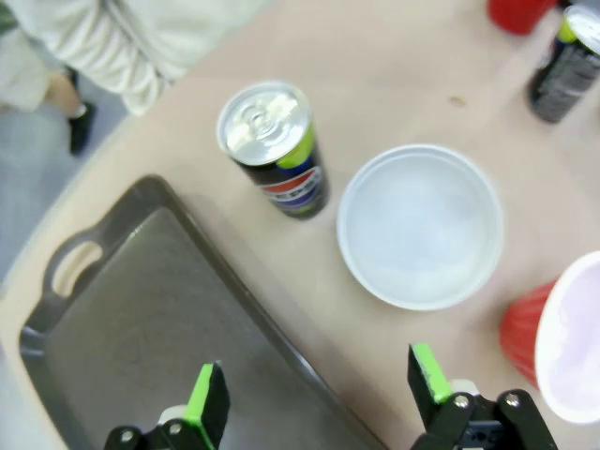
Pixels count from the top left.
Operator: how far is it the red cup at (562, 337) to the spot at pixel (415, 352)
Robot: I'd say 93 mm.
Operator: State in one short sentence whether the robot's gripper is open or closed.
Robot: The gripper is open.
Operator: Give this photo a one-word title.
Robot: Tabletop
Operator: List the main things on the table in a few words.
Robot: Tray, cans, bowl, red cups
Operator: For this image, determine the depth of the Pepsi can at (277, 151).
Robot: 170 mm from the camera.
